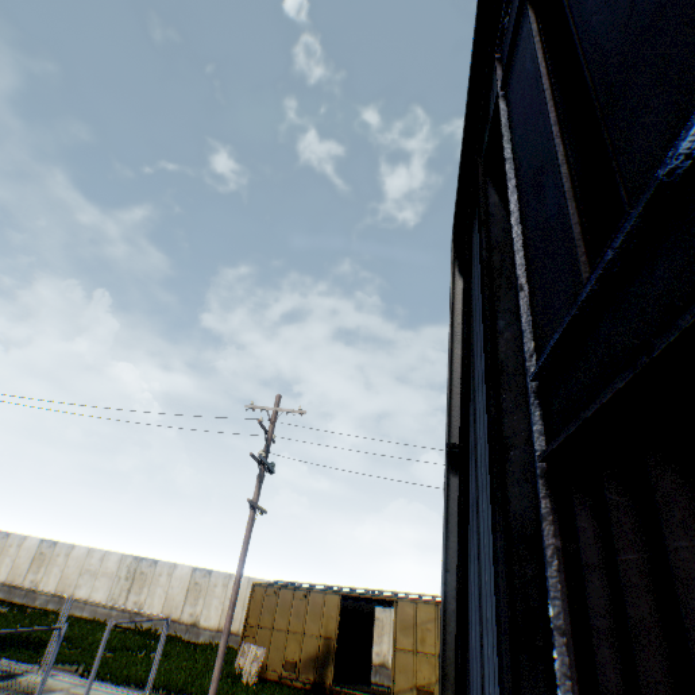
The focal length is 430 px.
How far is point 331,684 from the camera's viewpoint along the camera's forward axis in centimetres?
1801

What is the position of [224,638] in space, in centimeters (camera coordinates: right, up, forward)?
(-356, -828, 1292)

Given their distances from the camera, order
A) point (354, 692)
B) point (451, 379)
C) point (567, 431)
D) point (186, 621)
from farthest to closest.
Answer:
point (186, 621), point (354, 692), point (451, 379), point (567, 431)

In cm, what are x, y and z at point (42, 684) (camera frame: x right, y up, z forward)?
(-642, -703, 932)

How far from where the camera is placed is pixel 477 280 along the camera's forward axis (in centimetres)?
865

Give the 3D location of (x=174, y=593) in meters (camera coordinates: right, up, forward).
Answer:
(-10.58, -14.81, 27.03)

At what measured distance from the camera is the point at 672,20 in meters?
2.02

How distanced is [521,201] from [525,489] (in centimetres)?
333

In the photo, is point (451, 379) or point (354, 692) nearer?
point (451, 379)

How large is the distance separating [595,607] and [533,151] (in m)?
3.87

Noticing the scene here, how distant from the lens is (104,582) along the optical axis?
27567mm

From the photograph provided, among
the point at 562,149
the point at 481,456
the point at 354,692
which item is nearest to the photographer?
the point at 562,149

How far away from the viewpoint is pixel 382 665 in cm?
2478

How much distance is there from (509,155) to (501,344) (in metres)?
2.54

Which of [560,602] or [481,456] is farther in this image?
[481,456]

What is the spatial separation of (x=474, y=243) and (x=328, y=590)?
17150 mm

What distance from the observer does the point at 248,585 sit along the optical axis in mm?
26972

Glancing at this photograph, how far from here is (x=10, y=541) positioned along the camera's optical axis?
95.5 ft

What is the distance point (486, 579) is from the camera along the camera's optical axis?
6.44 meters

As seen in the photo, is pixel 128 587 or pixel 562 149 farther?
pixel 128 587

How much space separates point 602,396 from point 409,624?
1852 cm

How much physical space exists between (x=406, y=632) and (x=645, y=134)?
64.2ft

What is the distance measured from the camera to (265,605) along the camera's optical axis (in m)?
21.2
